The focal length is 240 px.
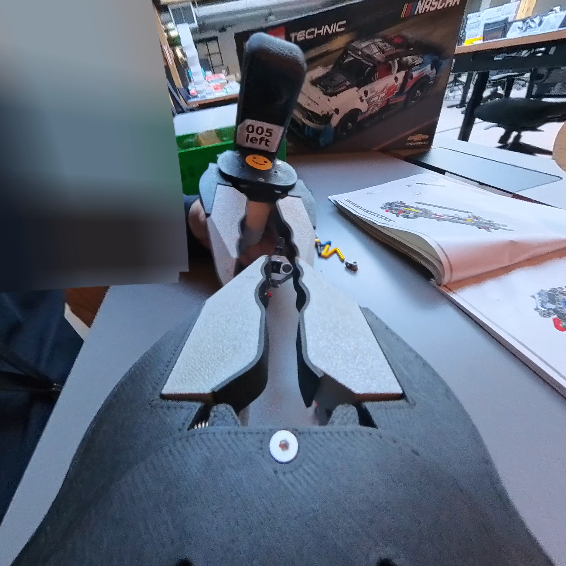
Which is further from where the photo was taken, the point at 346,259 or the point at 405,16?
the point at 405,16

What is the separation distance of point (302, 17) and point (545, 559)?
0.742 meters

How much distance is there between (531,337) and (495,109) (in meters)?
2.427

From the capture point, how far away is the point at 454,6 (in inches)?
16.59

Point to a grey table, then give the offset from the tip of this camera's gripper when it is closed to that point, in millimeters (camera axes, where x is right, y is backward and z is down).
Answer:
(398, 321), offset (106, -64, 49)

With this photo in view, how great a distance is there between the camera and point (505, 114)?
5.465 feet

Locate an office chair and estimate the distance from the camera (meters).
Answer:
[520, 113], 1.641 meters

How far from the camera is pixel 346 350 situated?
0.076 m

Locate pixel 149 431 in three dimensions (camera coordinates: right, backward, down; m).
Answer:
(-0.031, -0.056, 0.035)

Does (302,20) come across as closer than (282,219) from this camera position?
No

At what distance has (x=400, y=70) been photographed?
49.8 cm

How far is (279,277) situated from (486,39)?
5113 mm

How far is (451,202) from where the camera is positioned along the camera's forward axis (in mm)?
348

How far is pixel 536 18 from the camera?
283.9 cm

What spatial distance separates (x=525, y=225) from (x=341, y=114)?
487 millimetres

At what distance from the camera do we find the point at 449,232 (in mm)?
256

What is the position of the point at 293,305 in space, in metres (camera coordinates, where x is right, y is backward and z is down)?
(0.011, -0.250, 0.024)

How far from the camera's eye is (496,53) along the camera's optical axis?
145.2cm

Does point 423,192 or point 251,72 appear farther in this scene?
point 423,192
